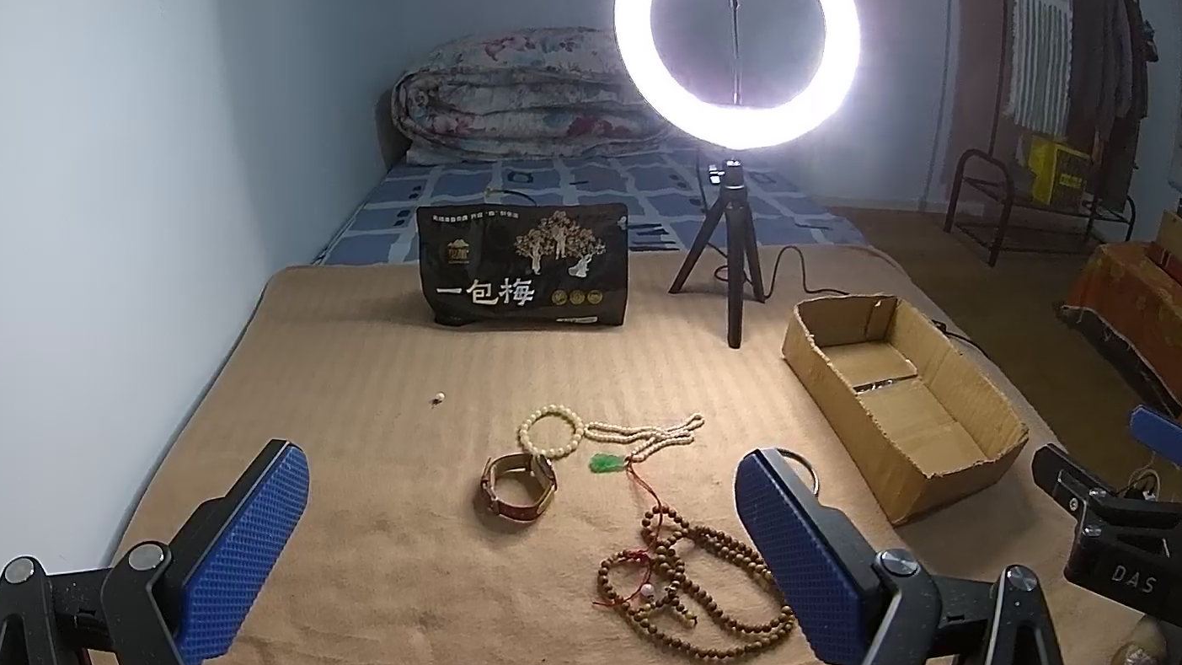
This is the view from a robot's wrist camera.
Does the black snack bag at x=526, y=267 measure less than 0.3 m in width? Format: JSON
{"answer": true}
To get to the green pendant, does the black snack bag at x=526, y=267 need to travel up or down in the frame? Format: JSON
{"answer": "down"}
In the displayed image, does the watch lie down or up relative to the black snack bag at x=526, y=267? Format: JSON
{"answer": "down"}
